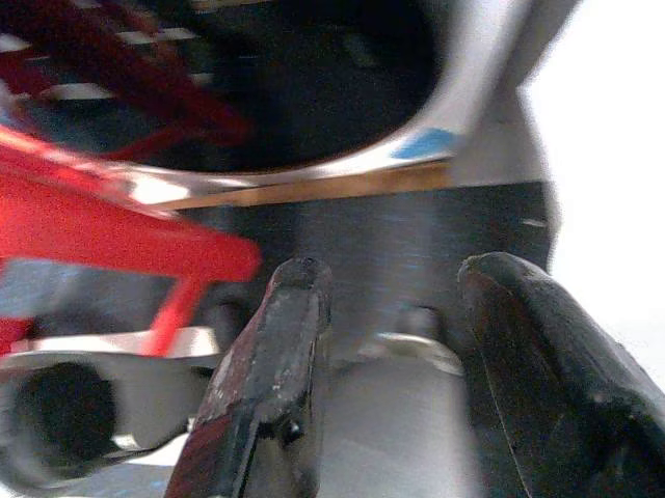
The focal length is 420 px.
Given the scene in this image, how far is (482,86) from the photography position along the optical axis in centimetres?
46.4

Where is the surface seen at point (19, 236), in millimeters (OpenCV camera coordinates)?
(-249, -6, 328)

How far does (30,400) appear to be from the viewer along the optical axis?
27.7 centimetres

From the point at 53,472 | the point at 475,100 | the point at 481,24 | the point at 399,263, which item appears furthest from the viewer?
the point at 399,263

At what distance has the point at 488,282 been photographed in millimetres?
83

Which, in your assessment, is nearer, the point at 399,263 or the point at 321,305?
the point at 321,305

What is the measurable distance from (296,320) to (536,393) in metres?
0.040

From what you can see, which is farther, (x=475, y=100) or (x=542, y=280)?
(x=475, y=100)

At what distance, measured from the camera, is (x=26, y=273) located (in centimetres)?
76.4

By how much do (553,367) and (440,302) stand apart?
55.5 cm

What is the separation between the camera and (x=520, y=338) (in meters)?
0.071

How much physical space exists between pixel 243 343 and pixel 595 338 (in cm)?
5.3

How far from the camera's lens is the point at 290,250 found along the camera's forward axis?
661 mm

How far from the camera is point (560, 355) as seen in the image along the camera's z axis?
61 millimetres

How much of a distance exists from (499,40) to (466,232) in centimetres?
28.9

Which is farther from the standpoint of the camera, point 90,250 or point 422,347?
point 90,250

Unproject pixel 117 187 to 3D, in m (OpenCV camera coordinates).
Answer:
(-0.406, -0.107, 0.781)

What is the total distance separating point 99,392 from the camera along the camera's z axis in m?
0.327

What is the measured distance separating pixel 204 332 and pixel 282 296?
0.647 metres

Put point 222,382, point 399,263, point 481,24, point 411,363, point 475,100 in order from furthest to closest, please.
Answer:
point 399,263 > point 475,100 > point 481,24 > point 411,363 > point 222,382

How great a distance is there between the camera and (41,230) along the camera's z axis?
13.49 inches

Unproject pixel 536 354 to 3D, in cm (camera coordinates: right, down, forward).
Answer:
(3.2, 1.7, 6.6)
